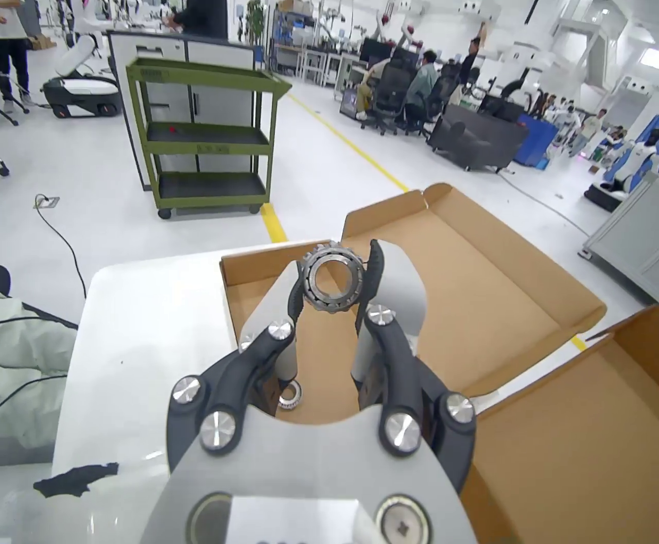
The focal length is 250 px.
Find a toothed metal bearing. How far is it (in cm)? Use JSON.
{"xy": [330, 252], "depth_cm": 12.4}
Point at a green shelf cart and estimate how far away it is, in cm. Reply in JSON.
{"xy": [175, 189], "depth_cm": 141.2}
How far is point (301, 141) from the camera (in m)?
2.652
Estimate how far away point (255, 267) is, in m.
0.434
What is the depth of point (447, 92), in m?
3.259
